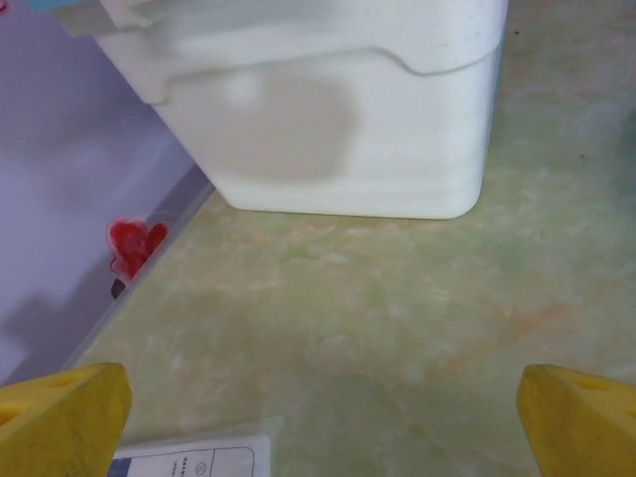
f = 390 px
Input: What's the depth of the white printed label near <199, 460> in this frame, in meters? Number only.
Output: 0.175
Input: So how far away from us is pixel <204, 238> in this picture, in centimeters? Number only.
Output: 30.1
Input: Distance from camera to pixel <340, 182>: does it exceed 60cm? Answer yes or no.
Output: No.
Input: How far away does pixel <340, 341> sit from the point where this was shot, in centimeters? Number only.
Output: 20.9
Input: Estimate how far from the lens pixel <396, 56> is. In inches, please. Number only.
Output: 6.3
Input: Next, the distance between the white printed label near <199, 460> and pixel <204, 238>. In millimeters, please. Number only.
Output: 165
